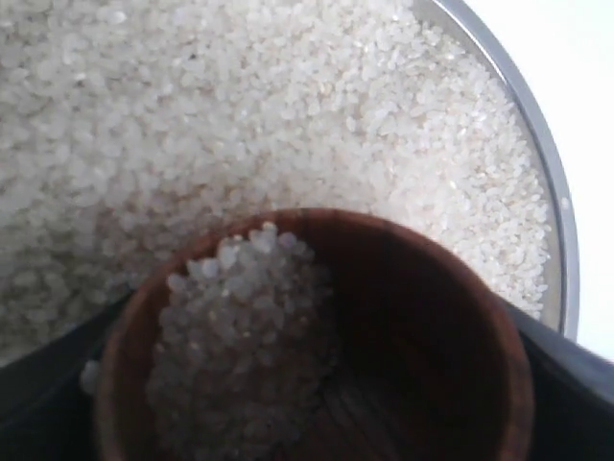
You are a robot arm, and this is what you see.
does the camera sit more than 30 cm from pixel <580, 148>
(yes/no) No
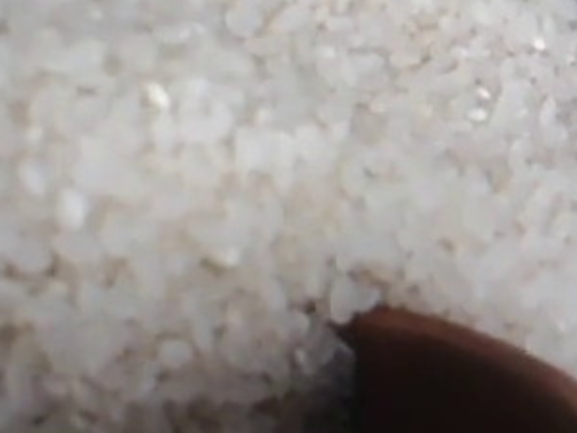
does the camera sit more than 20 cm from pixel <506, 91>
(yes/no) No
